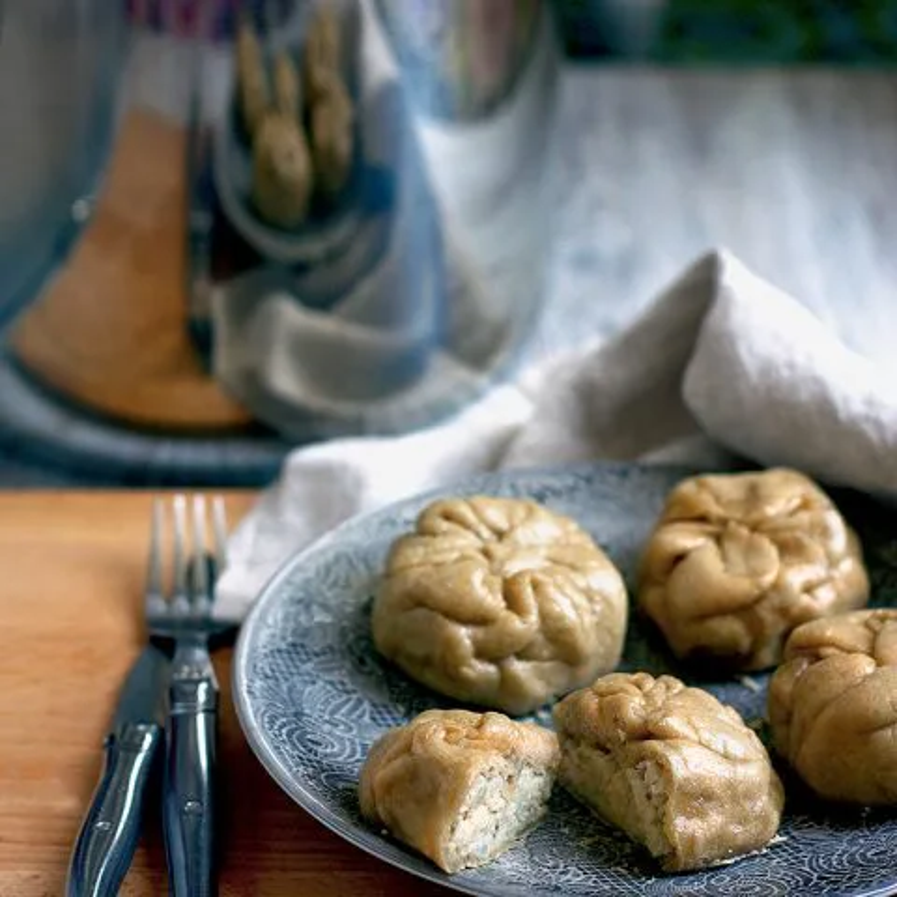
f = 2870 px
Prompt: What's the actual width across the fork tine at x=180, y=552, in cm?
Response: Around 0.3 cm across.

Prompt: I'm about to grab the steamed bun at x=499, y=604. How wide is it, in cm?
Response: My estimate is 7.2 cm.

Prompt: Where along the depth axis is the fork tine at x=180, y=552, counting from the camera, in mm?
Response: Around 929 mm.

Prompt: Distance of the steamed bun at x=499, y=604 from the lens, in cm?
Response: It's about 82.7 cm away.

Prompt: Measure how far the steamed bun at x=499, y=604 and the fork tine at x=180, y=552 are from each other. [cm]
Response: The distance is about 14.5 cm.

